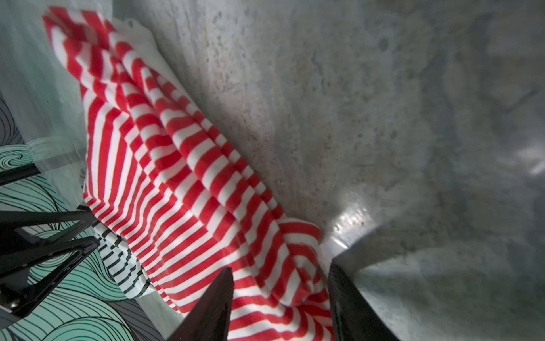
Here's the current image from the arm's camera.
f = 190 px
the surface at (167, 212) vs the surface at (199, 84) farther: The surface at (167, 212)
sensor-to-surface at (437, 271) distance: 6.8 centimeters
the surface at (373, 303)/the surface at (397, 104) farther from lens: The surface at (373, 303)
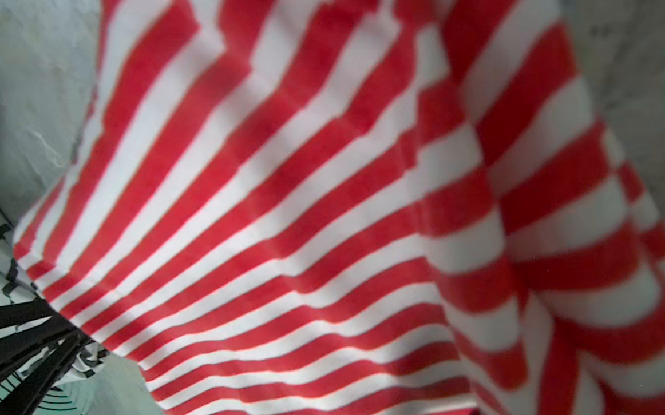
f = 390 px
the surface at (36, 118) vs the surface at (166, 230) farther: The surface at (36, 118)
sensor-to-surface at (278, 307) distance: 11.0 centimeters
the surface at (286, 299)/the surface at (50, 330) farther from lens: The surface at (50, 330)
